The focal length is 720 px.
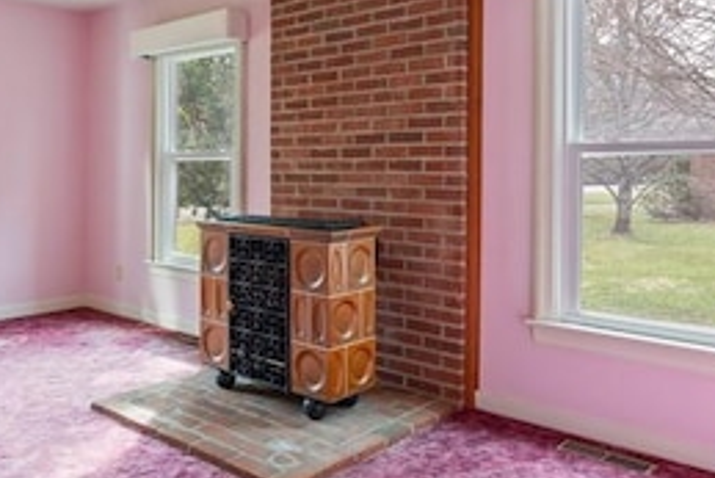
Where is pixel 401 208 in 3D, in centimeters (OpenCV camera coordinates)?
(18, -16, 358)

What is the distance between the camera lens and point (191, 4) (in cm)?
444

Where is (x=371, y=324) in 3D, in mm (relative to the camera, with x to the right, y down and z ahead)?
(27, 369, 3367)

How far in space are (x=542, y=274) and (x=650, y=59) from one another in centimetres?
96

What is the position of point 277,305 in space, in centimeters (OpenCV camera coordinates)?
(-38, 28, 326)

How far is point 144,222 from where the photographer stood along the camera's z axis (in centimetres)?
487

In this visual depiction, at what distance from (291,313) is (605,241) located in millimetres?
1328

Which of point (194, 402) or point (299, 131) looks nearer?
point (194, 402)

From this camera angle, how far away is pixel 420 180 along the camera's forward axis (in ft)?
11.5

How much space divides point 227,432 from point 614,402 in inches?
60.2

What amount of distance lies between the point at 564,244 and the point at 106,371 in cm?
234

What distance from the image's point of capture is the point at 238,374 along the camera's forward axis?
11.3 feet

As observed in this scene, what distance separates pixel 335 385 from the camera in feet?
10.4

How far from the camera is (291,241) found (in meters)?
3.18

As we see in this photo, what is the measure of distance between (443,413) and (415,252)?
0.72 meters

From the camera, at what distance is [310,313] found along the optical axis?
315 cm

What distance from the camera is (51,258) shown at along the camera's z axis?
16.8 feet

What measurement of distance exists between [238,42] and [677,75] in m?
2.33

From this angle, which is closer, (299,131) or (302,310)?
(302,310)

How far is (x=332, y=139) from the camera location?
381 centimetres

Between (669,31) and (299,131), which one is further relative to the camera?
(299,131)
